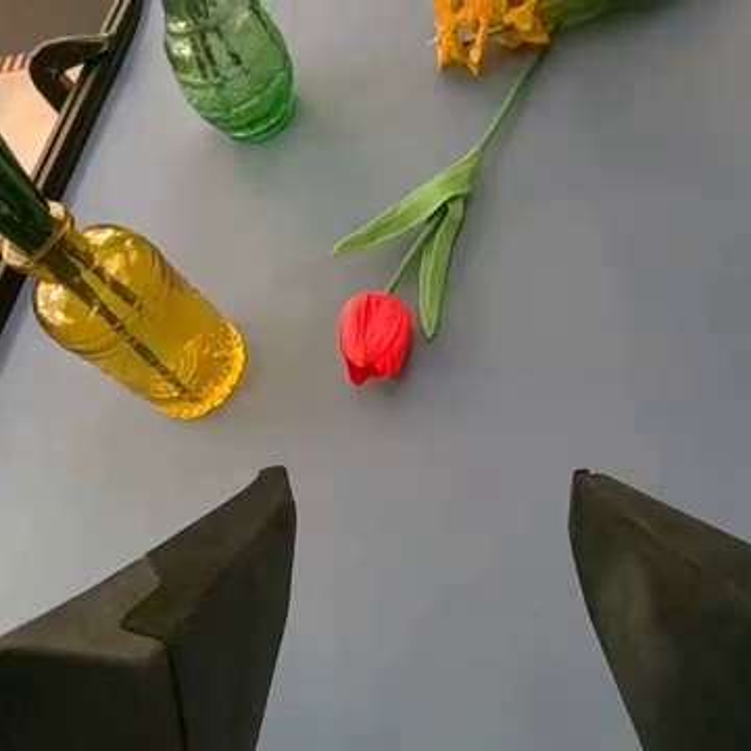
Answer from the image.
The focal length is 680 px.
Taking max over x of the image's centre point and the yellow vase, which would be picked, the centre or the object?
the centre
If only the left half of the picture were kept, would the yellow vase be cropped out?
no
